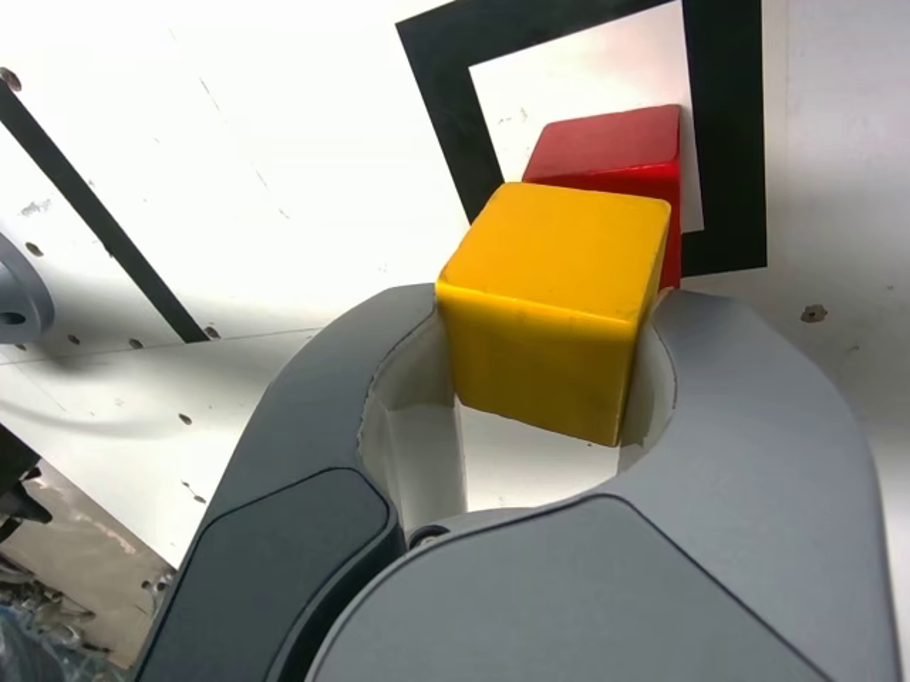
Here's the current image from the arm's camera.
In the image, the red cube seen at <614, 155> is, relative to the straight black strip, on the right.
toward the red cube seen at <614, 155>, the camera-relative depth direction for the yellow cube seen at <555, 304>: farther
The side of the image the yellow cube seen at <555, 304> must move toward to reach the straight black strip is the left.
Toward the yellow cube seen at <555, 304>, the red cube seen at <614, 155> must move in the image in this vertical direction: down.
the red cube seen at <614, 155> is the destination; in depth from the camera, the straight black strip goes closer
